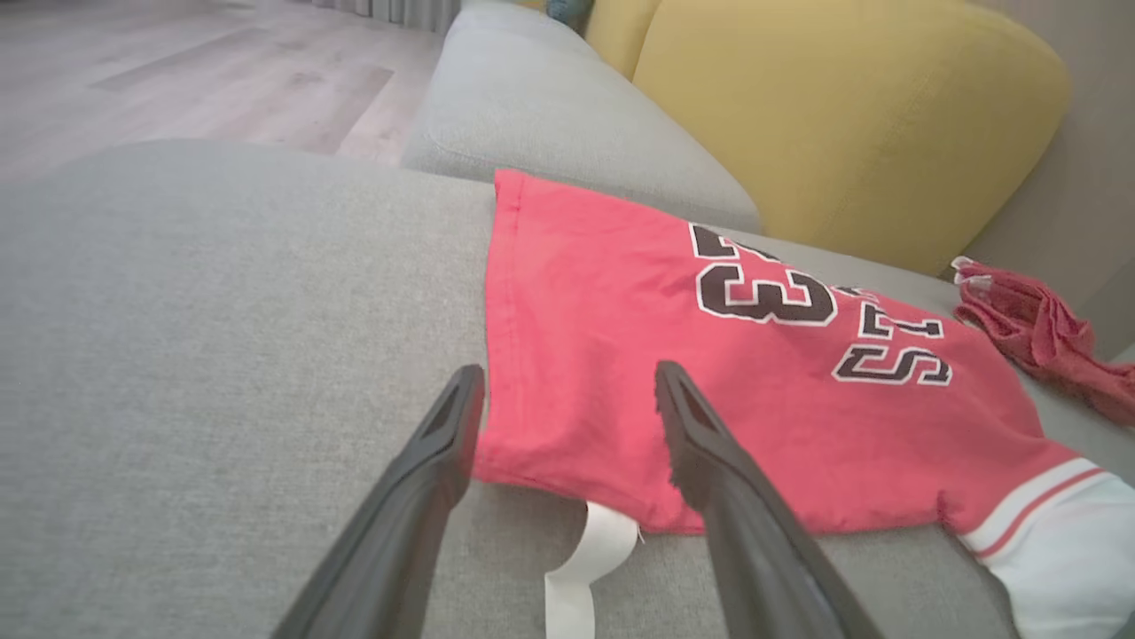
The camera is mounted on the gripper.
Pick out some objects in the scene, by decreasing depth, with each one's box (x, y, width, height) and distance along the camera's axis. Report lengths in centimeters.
1. yellow cushion: [633, 0, 437, 274]; 57.5 cm
2. red sports jersey: [474, 171, 661, 466]; 24.9 cm
3. gray sofa: [0, 8, 1013, 631]; 18.7 cm
4. white ribbon strip: [544, 501, 95, 138]; 15.3 cm

